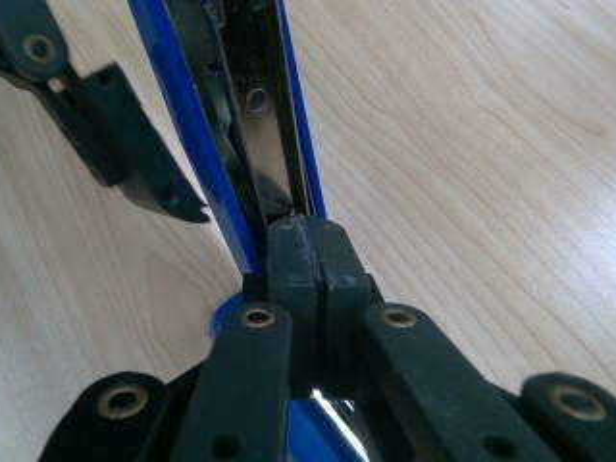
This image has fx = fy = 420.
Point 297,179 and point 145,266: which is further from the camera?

Point 145,266.

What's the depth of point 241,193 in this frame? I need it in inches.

3.6 inches.

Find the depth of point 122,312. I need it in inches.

5.9 inches.

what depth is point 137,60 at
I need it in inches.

7.9 inches.

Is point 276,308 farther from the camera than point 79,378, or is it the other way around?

Point 79,378.

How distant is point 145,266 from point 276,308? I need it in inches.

4.1 inches.

